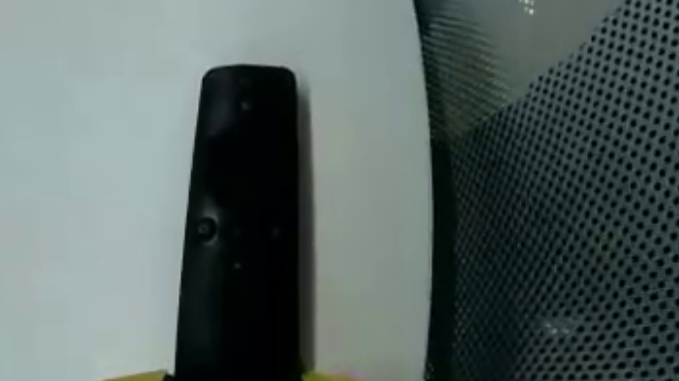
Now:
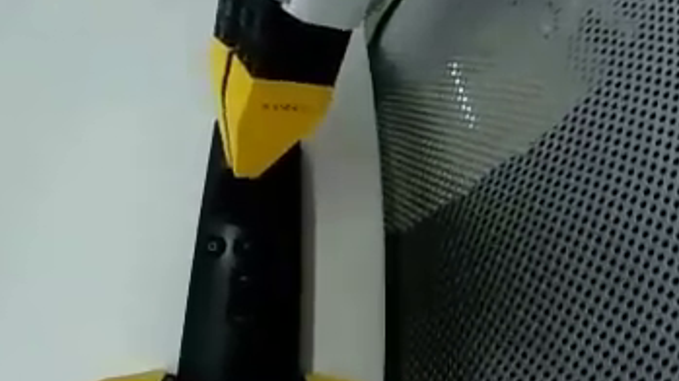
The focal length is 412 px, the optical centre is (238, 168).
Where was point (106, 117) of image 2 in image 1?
[125, 78]
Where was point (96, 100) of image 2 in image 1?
[114, 60]
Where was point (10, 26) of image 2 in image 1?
out of view
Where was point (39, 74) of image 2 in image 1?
[56, 41]
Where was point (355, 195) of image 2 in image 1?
[393, 141]
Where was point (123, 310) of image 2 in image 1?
[158, 285]
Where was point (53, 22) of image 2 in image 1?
out of view
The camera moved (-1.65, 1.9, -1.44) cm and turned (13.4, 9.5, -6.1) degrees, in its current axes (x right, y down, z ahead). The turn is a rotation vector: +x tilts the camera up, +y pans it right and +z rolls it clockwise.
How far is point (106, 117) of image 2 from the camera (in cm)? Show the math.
In image 1: (125, 78)
Lens distortion: too large to triangulate
Depth ≈ 20.0 cm
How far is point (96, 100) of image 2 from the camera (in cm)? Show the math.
In image 1: (114, 60)
Lens distortion: too large to triangulate
Depth ≈ 20.8 cm
